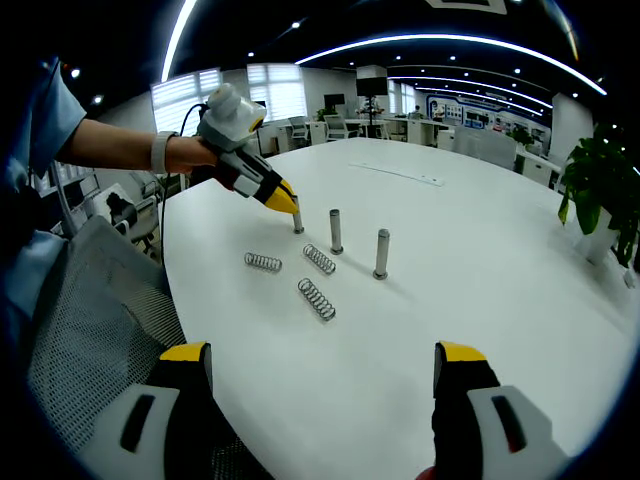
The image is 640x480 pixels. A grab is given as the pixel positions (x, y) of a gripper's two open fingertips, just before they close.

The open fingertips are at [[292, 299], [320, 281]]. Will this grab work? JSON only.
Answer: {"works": true}

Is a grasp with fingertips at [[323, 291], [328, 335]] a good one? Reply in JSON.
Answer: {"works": false, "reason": "slips"}

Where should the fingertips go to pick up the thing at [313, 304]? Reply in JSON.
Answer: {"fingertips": [[300, 308], [330, 292]]}

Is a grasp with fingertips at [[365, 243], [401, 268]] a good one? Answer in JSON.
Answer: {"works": true}

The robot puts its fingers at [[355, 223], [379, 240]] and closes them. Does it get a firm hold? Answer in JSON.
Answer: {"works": false, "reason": "misses"}

